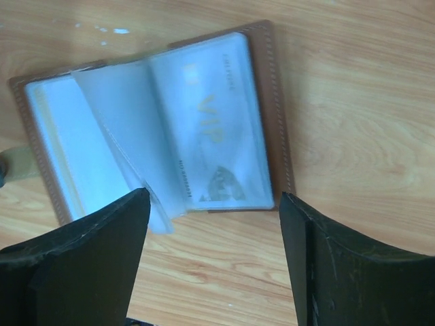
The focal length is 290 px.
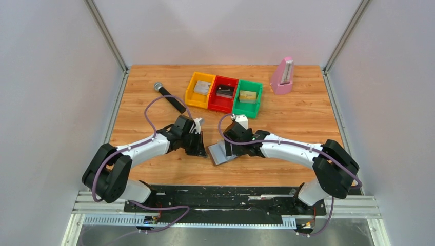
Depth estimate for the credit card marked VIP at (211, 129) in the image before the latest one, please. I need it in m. From the lens, the credit card marked VIP at (211, 129) in the image before the latest one is about 0.165m away.
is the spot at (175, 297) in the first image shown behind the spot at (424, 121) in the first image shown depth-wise yes
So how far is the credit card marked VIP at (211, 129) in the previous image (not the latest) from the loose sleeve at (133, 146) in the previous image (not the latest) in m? In the real scene, the credit card marked VIP at (211, 129) in the previous image (not the latest) and the loose sleeve at (133, 146) in the previous image (not the latest) are separated by 0.046m, point to point.
